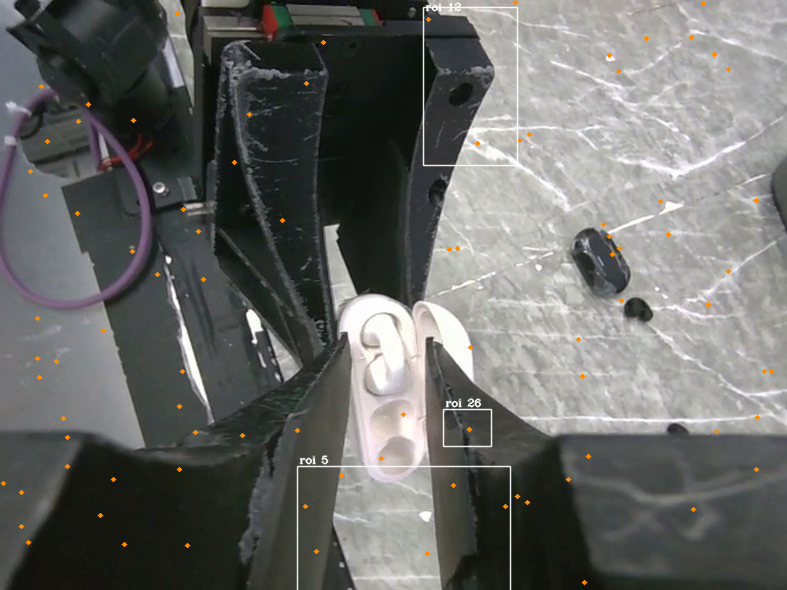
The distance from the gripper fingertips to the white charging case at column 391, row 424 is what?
Something like 2.9 centimetres.

